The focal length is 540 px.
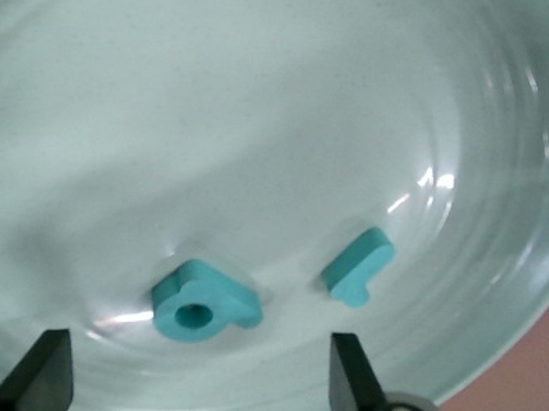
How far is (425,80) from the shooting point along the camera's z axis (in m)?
0.140

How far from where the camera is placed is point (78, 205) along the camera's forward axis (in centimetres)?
13.8

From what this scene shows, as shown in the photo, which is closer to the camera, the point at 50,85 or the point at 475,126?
the point at 50,85

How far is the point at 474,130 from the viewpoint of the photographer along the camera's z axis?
0.152 metres

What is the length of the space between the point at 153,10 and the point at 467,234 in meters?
0.117

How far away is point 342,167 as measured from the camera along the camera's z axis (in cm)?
15.2

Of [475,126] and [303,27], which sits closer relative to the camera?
[303,27]

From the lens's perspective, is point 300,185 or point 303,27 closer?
point 303,27

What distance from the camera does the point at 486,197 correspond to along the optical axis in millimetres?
165

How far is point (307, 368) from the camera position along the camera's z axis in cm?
20.0

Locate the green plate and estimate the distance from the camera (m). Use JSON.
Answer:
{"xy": [211, 71], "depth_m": 0.124}

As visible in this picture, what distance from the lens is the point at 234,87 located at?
0.129 metres

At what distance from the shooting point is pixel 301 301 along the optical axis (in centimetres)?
18.2

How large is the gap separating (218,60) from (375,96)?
0.043 m

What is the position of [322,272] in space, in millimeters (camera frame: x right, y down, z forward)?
(15, 21, 176)

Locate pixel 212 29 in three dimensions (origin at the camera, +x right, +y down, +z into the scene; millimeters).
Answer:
(-14, -40, 118)

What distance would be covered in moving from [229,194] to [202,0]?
0.055m

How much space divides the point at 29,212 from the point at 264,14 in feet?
0.253
